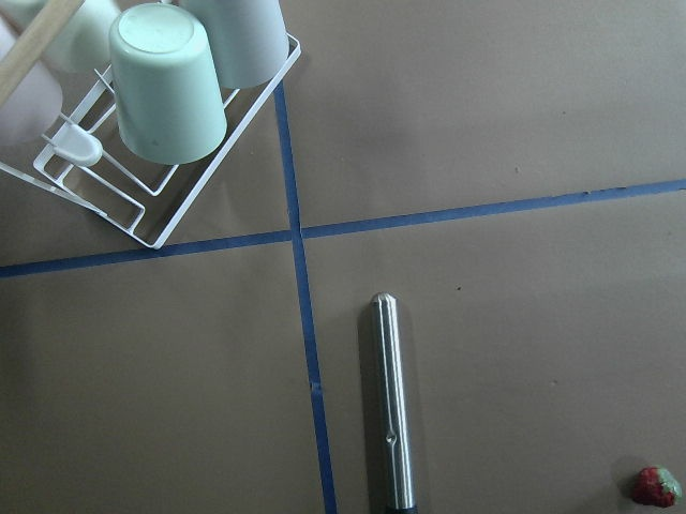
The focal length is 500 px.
> distance from camera to the steel muddler at <390, 408>?
about 40.8 cm
> How far from the camera would you say the spot at <119, 32> is?
about 29.2 cm
> Camera-to-spot at <642, 164> range?
about 45.4 cm
> Let me know whether the cup rack at <160, 192> is farther from the camera than 80 cm. (yes/no)
no
> distance camera the spot at <424, 154>
about 45.1 cm
> Give me the depth of the spot at <497, 452>.
about 42.3 cm
